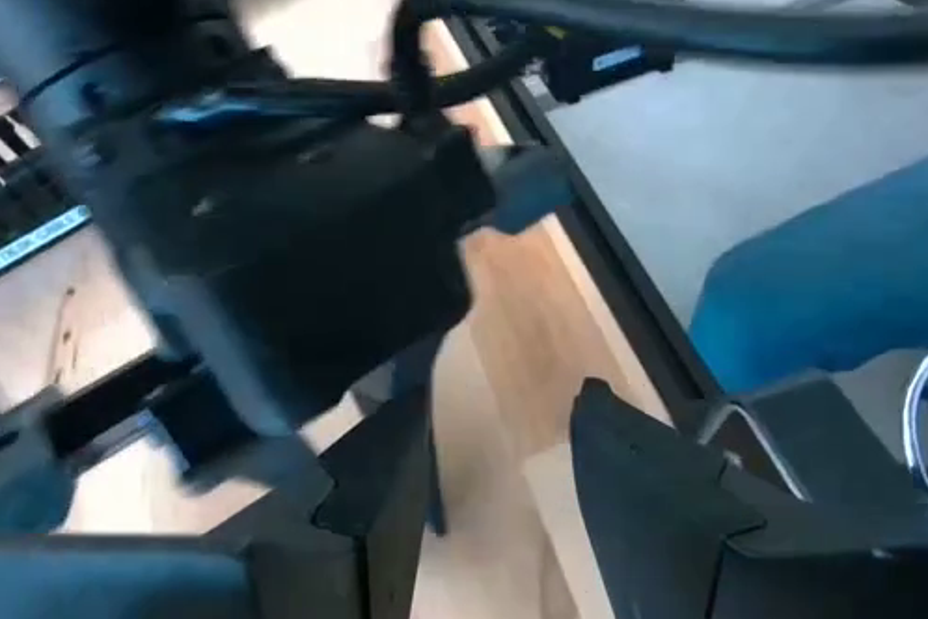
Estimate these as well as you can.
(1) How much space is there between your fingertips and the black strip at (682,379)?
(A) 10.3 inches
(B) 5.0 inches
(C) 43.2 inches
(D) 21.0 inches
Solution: B
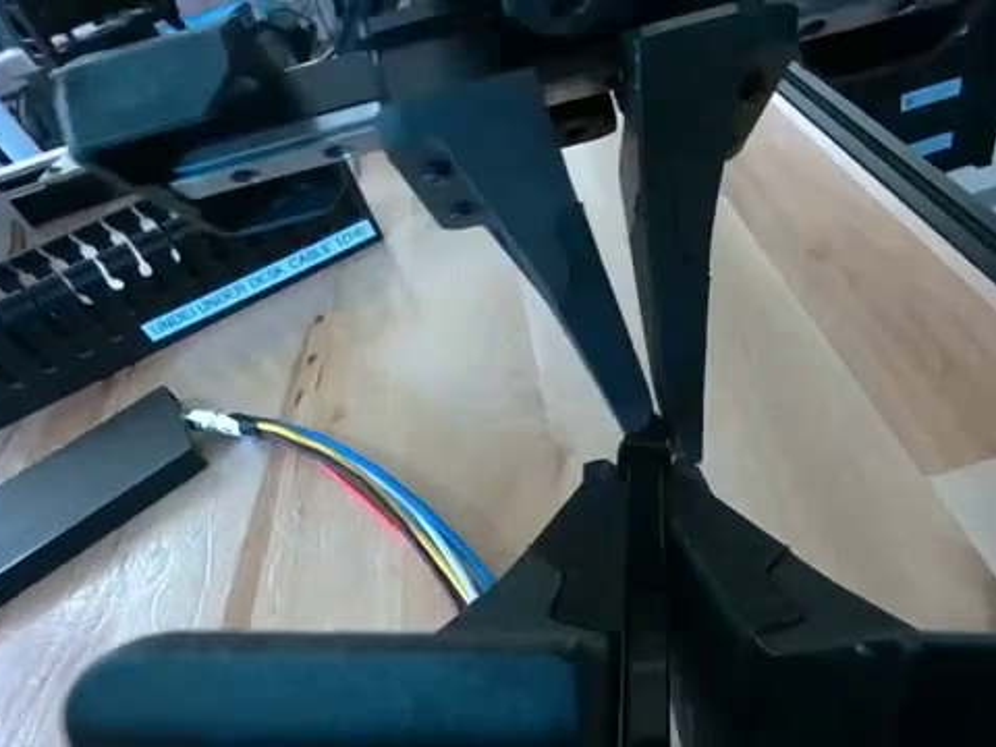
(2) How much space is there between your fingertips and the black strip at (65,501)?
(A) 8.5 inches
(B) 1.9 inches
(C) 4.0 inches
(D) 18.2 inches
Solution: A
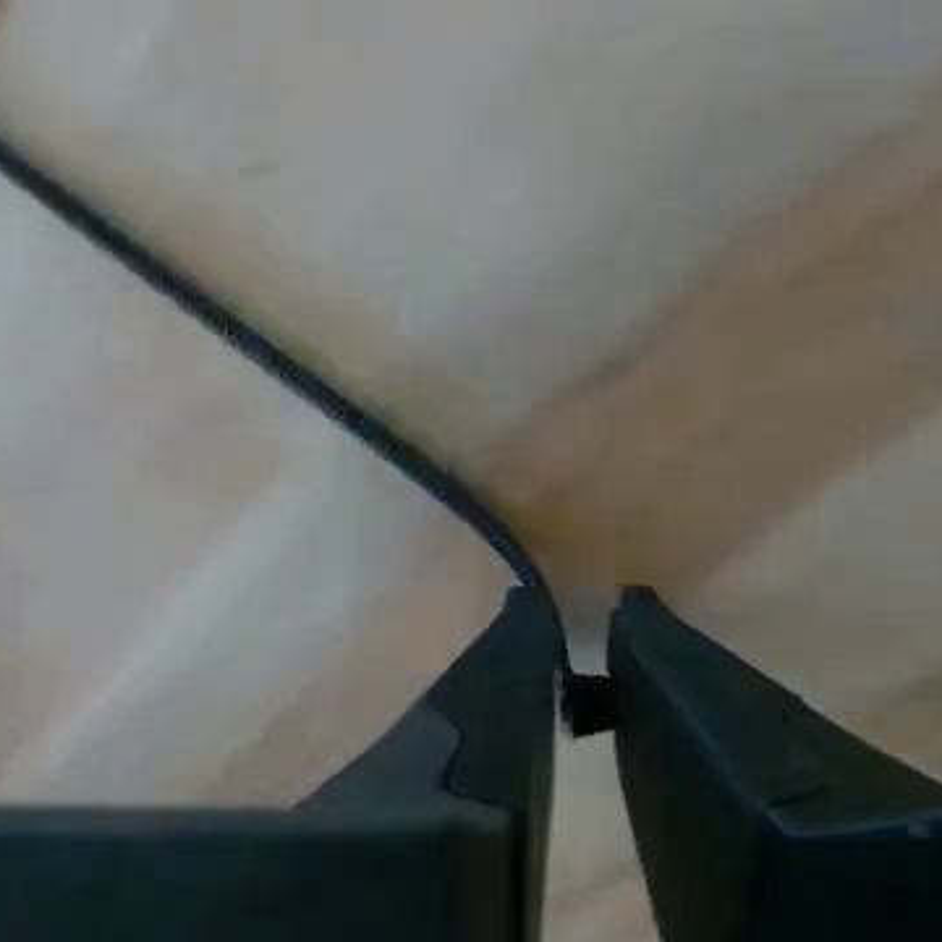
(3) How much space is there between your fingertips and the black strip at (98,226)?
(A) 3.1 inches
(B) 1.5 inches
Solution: A
